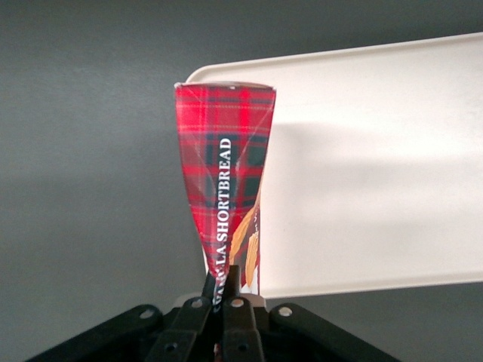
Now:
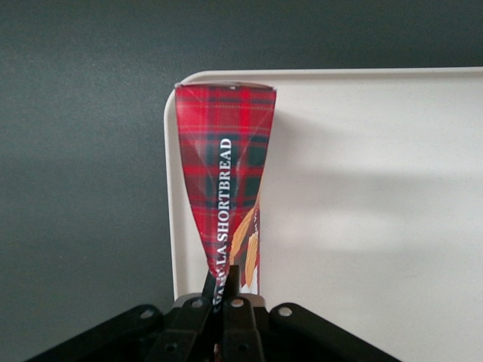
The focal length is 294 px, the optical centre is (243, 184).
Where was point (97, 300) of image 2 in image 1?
[146, 237]
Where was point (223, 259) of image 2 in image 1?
moved
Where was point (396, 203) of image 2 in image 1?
[352, 146]
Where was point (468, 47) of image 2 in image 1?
[391, 30]
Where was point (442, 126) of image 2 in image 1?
[379, 87]
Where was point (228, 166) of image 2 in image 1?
moved
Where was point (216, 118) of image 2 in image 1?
moved
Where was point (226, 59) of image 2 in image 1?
[221, 56]
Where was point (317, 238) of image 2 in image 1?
[297, 177]
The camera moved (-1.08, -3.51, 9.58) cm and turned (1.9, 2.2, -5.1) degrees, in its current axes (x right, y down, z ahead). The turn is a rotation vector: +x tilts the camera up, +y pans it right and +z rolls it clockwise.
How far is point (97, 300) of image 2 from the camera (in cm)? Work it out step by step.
In image 1: (146, 237)
Lens distortion: small
Without the rotation = (146, 237) rotated by (-1.9, -2.2, 5.1) degrees = (128, 238)
Shift in y = 238 - 300 = -62 px
Pixels from centre = 238 - 184 = 54 px
Depth = (focal length * move down - pixels from centre * move ahead) / shift = (294 * (-3.51) - 54 * 9.58) / (-62) = (-1031.94 - 517.32) / (-62) = -1549.26 / (-62) = 25.0 cm
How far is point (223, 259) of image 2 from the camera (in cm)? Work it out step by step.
In image 1: it moved, so can't triangulate
Depth ≈ 12.0 cm
